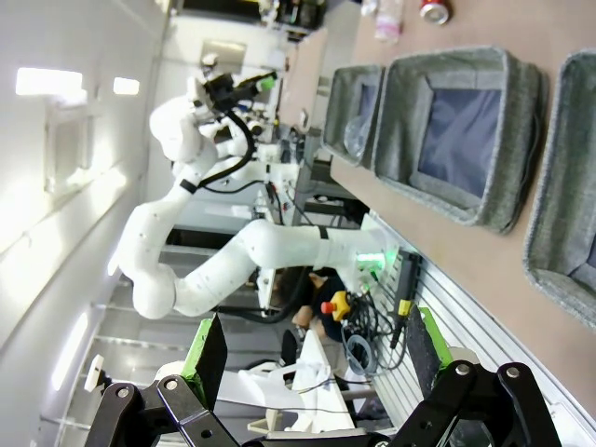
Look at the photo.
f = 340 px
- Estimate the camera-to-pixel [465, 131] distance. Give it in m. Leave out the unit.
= 0.47
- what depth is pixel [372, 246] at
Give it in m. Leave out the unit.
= 0.94
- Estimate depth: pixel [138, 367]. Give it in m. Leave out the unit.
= 2.71
